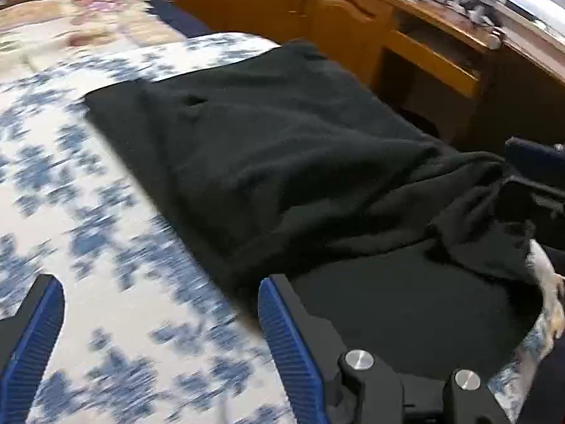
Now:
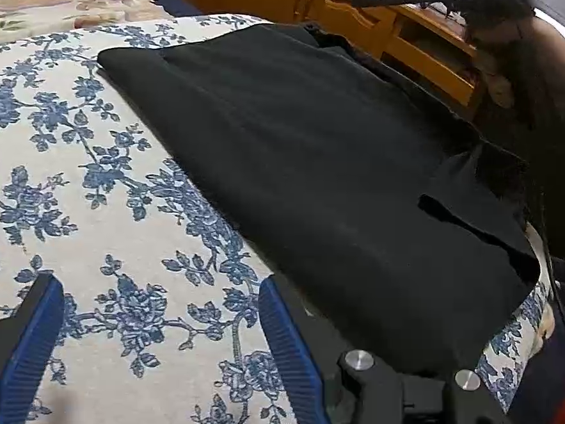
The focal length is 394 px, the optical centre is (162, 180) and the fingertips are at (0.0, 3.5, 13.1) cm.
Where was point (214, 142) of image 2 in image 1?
[202, 195]
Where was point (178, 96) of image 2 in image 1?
[166, 141]
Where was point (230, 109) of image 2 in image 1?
[217, 155]
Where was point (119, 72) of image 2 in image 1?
[105, 116]
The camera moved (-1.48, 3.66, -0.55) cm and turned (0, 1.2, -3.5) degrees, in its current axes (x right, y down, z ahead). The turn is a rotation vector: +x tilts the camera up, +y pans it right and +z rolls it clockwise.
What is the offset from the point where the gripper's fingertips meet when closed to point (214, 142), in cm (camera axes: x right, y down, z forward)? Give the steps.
Same point in image 1: (202, 195)
Lens distortion: small
Corrected for the turn = (202, 195) rotated by (0, -1.2, 3.5) degrees = (193, 197)
Disparity in y = 197 − 142 = 55 px
Pixels from centre = 197 − 180 = 17 px
Depth = (focal length × move down − pixels from centre × move ahead) ÷ disparity = (394 × 3.66 − 17 × (-0.55)) ÷ 55 = (1442.04 − (-9.35)) ÷ 55 = 1451.39 ÷ 55 = 26.4 cm
Right of the camera = (x − centre x) × depth ÷ focal length = (214 − 162) × 26.4 ÷ 394 = 3.5 cm
Down from the camera = (y − centre y) × depth ÷ focal length = (142 − 180) × 26.4 ÷ 394 = -2.5 cm
Offset = (right, down, depth) − fingertips = (3.5, -2.5, 26.4) − (0.0, 3.5, 13.1) = (3.5, -6.0, 13.3) cm
Between the fingers? no
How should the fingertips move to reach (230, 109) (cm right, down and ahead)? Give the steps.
Same point in image 1: (217, 155)
Lens distortion: small
Corrected for the turn = (217, 155) rotated by (0, -1.2, 3.5) degrees = (210, 158)
Disparity in y = 158 − 109 = 49 px
Pixels from centre = 158 − 180 = -22 px
Depth = (focal length × move down − pixels from centre × move ahead) ÷ disparity = (394 × 3.66 − (-22) × (-0.55)) ÷ 49 = (1442.04 − 12.1) ÷ 49 = 1429.94 ÷ 49 = 29.2 cm
Right of the camera = (x − centre x) × depth ÷ focal length = (230 − 162) × 29.2 ÷ 394 = 5.0 cm
Down from the camera = (y − centre y) × depth ÷ focal length = (109 − 180) × 29.2 ÷ 394 = -5.3 cm
Offset = (right, down, depth) − fingertips = (5.0, -5.3, 29.2) − (0.0, 3.5, 13.1) = (5.0, -8.8, 16.1) cm
Between the fingers? no
